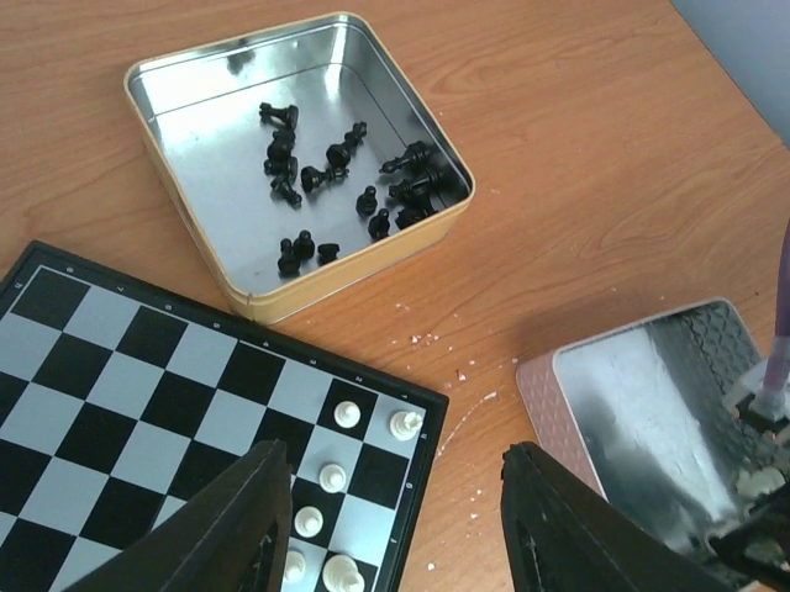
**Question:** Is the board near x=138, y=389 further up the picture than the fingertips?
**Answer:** yes

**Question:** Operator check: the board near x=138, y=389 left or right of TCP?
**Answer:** left

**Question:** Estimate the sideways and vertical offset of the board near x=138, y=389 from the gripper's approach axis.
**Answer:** 15.1 centimetres to the left, then 9.5 centimetres down

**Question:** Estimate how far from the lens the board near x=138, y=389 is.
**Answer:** 28.1 centimetres

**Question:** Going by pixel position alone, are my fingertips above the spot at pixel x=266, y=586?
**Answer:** yes

